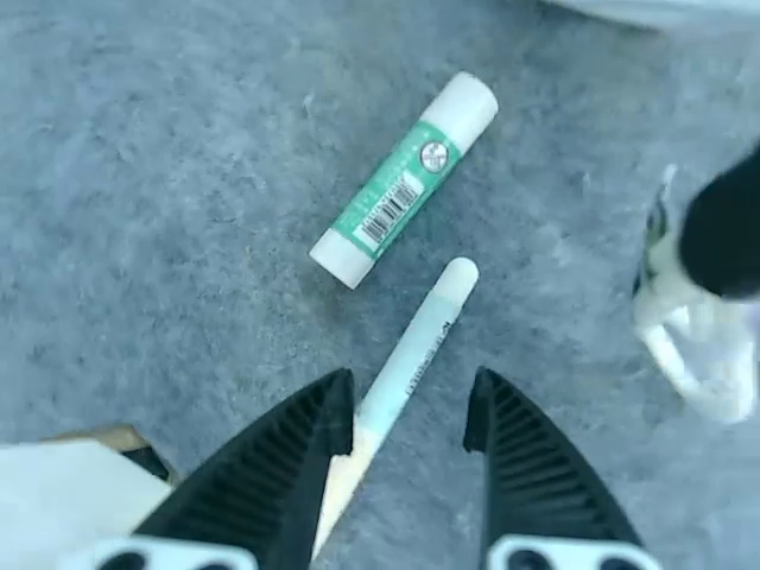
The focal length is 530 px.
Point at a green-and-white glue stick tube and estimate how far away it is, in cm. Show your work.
Location: (463, 109)
Opposite edges: (330, 272), (484, 84)
Apparent span = √((484 − 330)² + (272 − 84)²) = 243 px
Real span ≈ 8.5 cm
Distance from the camera = focal length × real span ÷ apparent span = 530 × 8.5 ÷ 243 = 18.5 cm
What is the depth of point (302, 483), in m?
0.097
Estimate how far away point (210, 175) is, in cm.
21.7
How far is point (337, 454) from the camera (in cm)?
12.5
